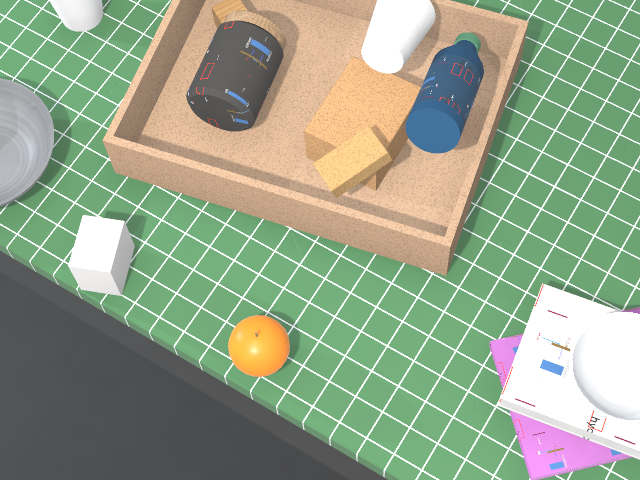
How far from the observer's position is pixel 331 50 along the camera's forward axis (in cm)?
147.6

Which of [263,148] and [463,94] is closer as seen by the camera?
[463,94]

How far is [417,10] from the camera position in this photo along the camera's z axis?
1.375 m

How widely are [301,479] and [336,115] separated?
36.56 inches

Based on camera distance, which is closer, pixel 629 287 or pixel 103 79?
pixel 629 287

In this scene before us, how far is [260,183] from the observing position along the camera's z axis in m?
1.321

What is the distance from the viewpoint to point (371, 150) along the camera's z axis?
4.322ft

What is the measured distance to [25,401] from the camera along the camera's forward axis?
219.0 cm

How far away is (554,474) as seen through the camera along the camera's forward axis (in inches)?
49.16

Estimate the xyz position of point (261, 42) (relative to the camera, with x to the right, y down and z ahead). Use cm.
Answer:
(-6.6, -22.4, 139.3)

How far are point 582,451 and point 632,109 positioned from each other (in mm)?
422

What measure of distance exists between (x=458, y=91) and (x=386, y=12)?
13.4cm

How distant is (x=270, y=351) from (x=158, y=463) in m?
0.942

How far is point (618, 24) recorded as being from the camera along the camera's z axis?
148.1 cm

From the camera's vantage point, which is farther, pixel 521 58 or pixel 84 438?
pixel 84 438

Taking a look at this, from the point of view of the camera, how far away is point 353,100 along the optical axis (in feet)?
4.504

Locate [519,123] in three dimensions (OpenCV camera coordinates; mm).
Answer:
(232, -136, 1427)

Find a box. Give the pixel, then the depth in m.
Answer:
(361,109), 1.368 m
